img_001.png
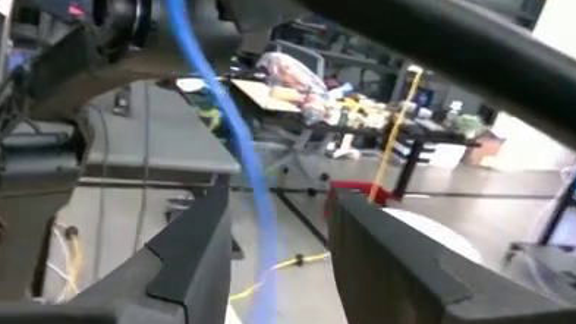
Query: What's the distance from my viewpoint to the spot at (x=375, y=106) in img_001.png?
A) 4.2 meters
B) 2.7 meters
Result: B)
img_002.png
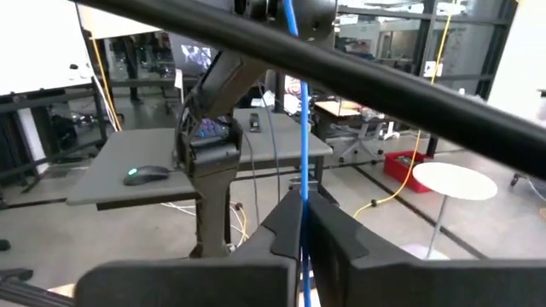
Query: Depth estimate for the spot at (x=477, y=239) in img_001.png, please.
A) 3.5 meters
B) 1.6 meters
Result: A)
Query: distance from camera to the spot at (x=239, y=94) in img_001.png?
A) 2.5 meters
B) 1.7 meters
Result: A)
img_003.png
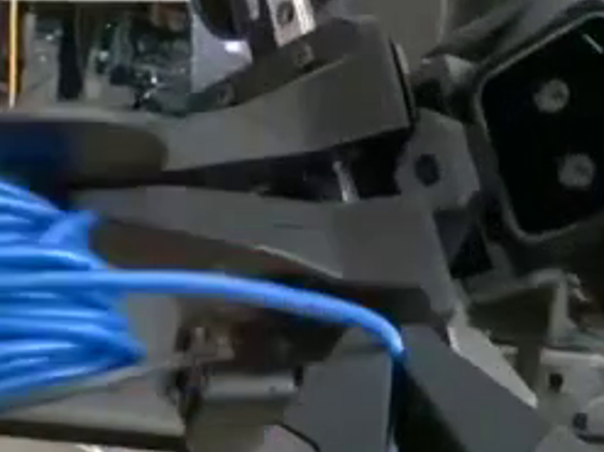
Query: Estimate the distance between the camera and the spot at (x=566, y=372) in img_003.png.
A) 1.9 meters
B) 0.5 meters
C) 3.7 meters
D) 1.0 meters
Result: C)
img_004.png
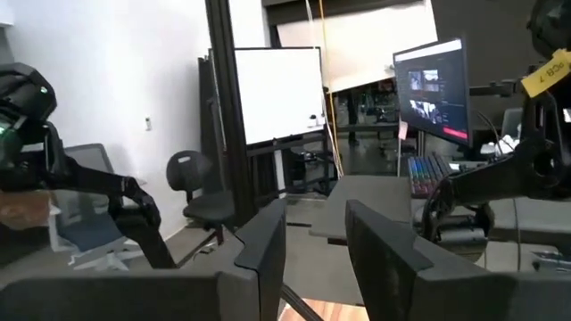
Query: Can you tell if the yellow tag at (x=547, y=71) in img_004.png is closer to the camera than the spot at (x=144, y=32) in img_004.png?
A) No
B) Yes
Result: B)
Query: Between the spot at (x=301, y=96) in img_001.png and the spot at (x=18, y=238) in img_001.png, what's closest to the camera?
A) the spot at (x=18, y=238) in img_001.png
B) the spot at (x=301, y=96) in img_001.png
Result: A)
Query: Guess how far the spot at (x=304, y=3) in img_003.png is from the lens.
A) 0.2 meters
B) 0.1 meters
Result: A)
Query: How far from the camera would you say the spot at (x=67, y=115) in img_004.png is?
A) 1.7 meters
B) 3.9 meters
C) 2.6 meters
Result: C)
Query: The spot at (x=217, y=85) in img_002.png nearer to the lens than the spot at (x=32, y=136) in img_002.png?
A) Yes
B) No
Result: A)
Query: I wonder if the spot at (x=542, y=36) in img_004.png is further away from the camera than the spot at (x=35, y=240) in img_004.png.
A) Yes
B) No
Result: B)
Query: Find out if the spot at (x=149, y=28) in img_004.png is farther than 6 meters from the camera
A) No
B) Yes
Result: A)
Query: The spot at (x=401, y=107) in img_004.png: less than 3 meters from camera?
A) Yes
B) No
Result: A)
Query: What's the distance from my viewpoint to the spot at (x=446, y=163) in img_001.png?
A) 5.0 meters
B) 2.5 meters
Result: A)
